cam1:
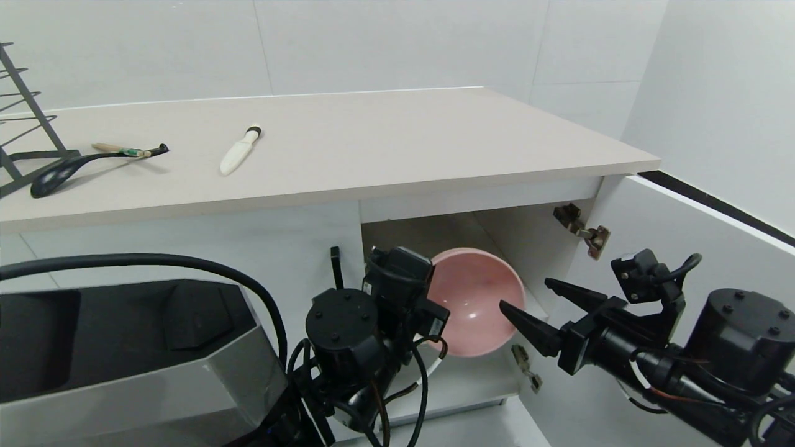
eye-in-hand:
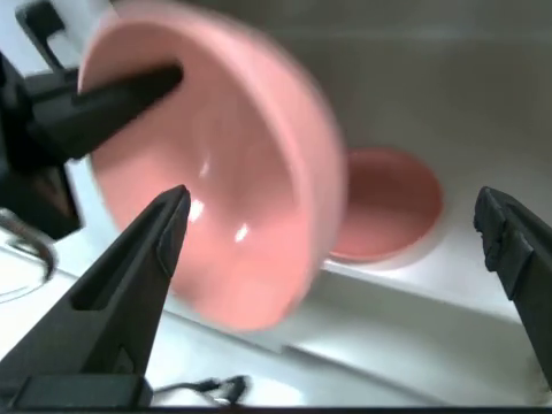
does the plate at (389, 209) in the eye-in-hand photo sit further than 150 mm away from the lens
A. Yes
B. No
A. Yes
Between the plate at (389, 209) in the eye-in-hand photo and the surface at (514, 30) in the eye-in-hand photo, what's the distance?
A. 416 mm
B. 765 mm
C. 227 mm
A. 416 mm
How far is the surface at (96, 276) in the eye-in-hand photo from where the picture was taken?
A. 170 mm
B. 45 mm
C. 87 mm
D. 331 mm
C. 87 mm
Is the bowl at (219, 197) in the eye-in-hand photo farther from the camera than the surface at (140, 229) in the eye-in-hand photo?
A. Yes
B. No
A. Yes
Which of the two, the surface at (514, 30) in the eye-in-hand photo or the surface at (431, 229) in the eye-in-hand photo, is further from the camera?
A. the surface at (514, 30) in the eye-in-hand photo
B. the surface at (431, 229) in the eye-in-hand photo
A. the surface at (514, 30) in the eye-in-hand photo
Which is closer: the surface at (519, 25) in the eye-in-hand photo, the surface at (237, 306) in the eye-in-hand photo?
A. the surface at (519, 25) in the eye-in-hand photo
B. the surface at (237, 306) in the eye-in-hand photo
B. the surface at (237, 306) in the eye-in-hand photo
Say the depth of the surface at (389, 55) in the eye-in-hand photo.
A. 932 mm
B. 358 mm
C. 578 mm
C. 578 mm
